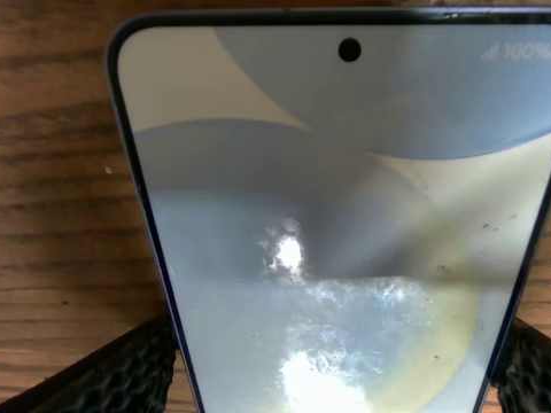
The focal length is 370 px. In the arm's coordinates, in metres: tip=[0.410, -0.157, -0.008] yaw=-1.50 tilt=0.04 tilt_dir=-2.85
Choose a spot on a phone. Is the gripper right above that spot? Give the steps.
Phone: pixel (349, 135)
Spot straight below the gripper: (315, 338)
Offset right in the image ≈ 0.005 m
Offset up in the image ≈ 0.056 m
Image right, in the arm's axes = (cos(yaw), sin(yaw)) = (cos(-1.50), sin(-1.50)) = (0.071, -0.997)
Image up, in the arm's axes = (-sin(yaw), cos(yaw)) = (0.997, 0.071)
Move = offset right * image right + offset up * image up = 0.005 * (0.071, -0.997) + 0.056 * (0.997, 0.071) = (0.056, -0.001) m
Goal = tip + move = (0.410, -0.157) + (0.056, -0.001) = (0.466, -0.158) m
Distance to move = sqrt(0.056^2 + (-0.001)^2) = 0.056 m
Lined up (within 0.02 m)? 0.056 >= 0.02, so no
